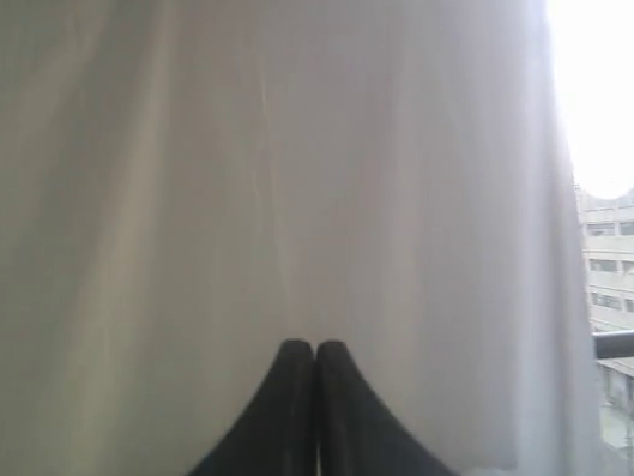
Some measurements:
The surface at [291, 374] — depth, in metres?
Approximately 0.102 m.
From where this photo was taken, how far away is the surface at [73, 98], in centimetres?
61.7 cm or so.
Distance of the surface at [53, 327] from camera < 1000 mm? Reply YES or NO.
YES
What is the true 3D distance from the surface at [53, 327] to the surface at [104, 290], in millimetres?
Approximately 65 mm.
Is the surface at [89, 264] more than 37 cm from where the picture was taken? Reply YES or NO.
YES
